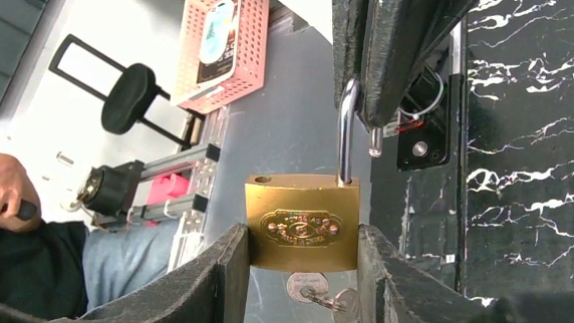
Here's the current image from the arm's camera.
distance from camera to the padlock located at (303, 206) = 14 centimetres
